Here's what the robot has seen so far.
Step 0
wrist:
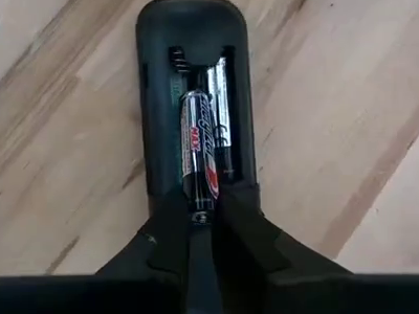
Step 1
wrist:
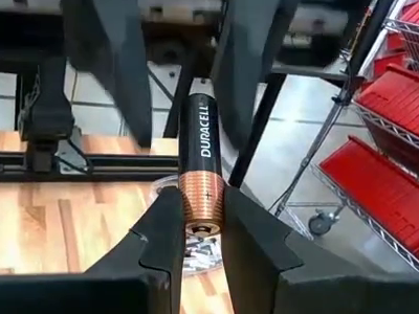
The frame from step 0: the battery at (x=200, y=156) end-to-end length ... 41 millimeters
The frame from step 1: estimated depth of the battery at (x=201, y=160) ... 104 millimeters
